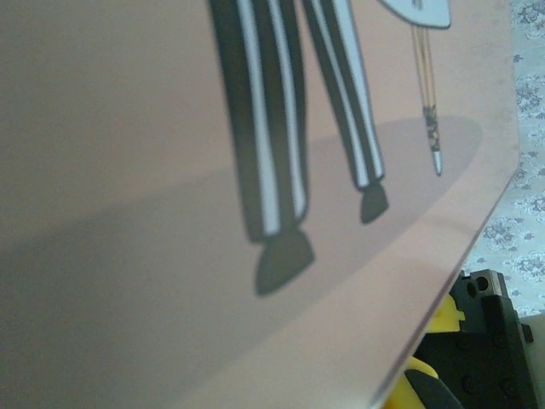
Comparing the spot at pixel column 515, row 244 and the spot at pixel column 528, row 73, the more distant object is the spot at pixel column 515, row 244.
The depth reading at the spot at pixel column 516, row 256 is 23.5 inches.
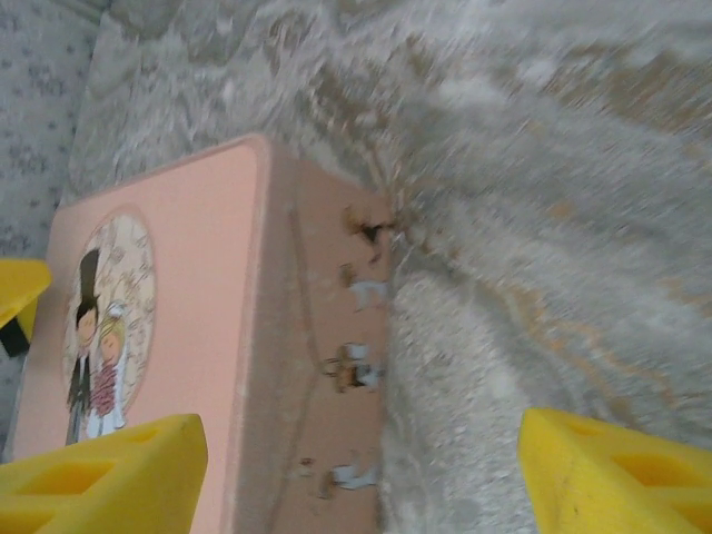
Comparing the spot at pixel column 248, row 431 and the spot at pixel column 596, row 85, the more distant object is the spot at pixel column 596, row 85.
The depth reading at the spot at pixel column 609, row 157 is 6.4 inches.
